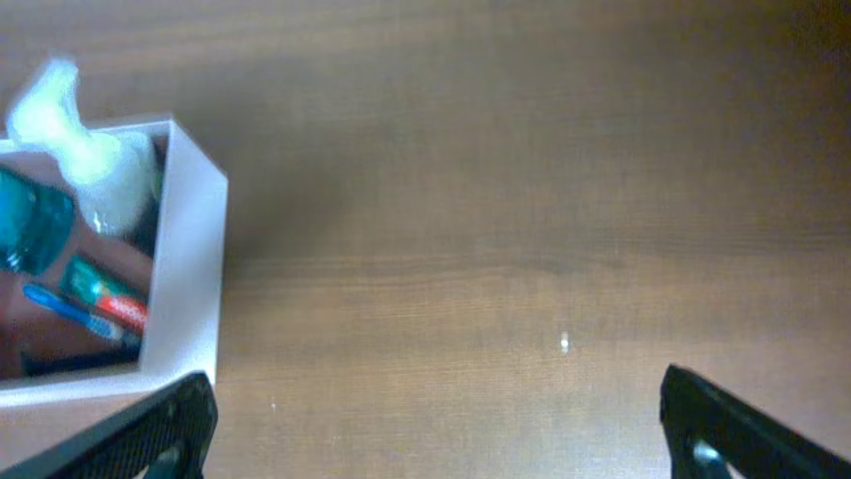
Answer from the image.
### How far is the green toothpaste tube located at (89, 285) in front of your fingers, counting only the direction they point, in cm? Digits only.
24

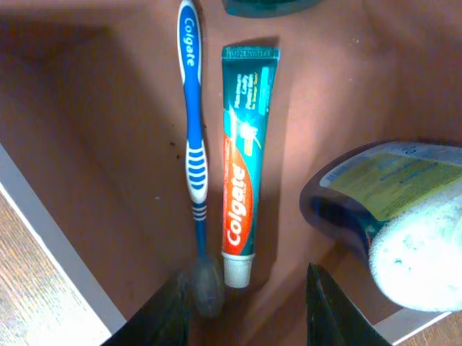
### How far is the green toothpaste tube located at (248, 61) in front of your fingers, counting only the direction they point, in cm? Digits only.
12

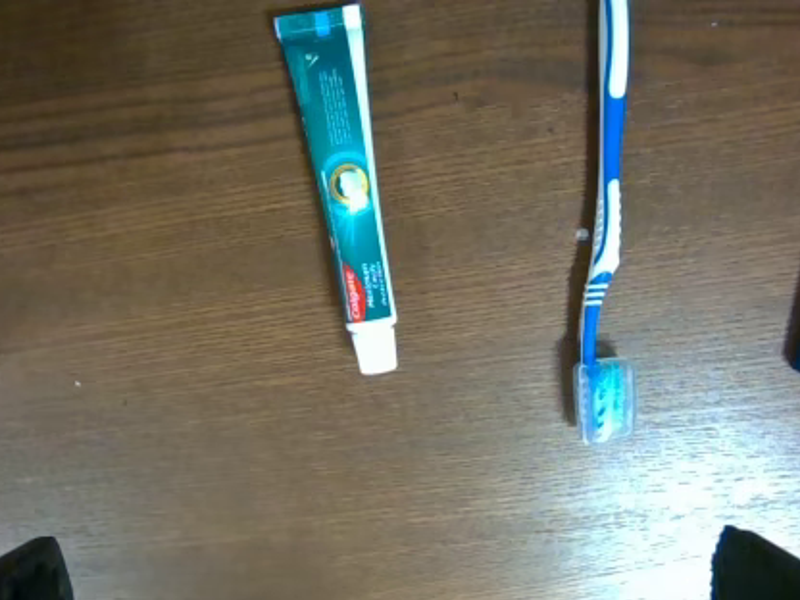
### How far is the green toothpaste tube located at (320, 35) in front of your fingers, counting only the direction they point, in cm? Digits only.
20

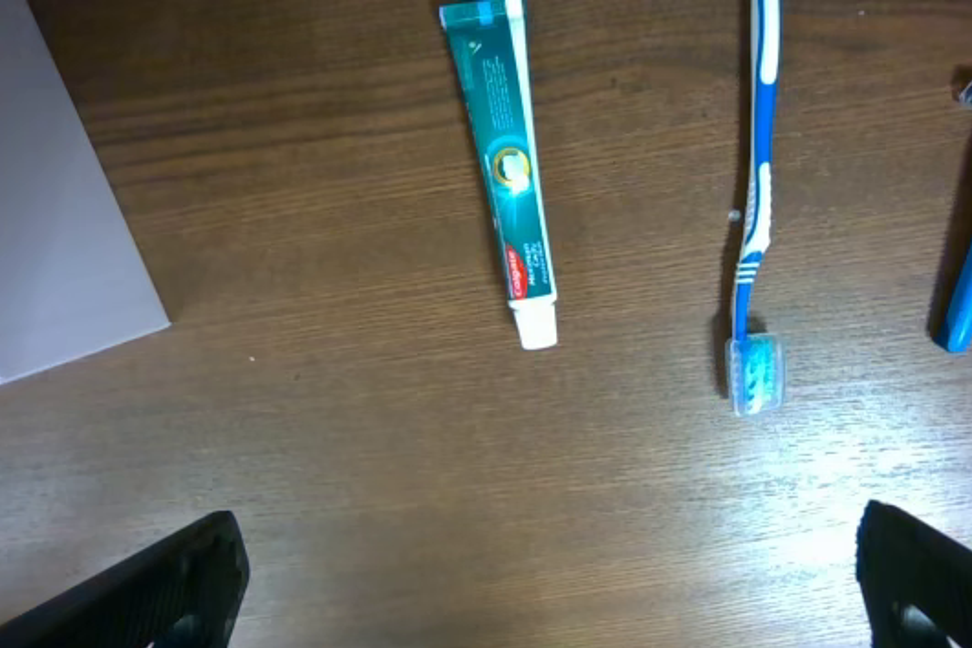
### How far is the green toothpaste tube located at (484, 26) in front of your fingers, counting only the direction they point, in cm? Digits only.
20

